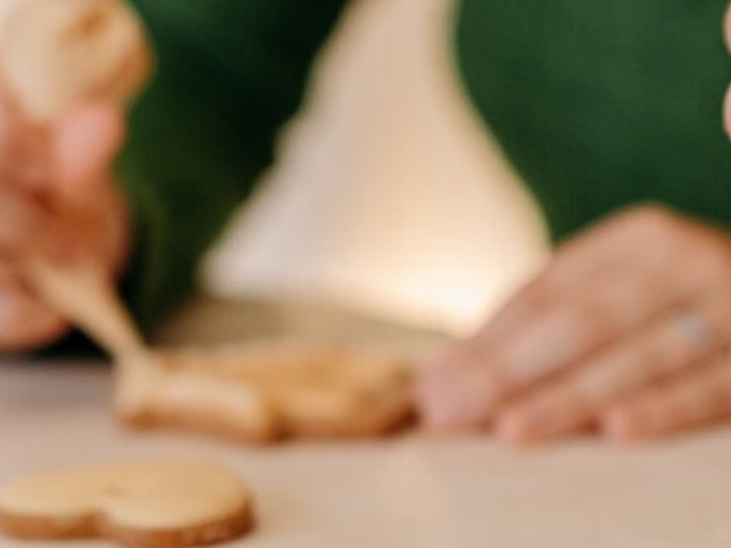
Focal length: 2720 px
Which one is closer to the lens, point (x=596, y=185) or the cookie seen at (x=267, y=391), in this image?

The cookie seen at (x=267, y=391)

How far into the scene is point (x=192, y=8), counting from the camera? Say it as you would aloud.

Forty-seven inches

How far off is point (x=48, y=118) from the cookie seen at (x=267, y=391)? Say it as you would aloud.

Five inches

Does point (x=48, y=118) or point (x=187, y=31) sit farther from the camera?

Point (x=187, y=31)

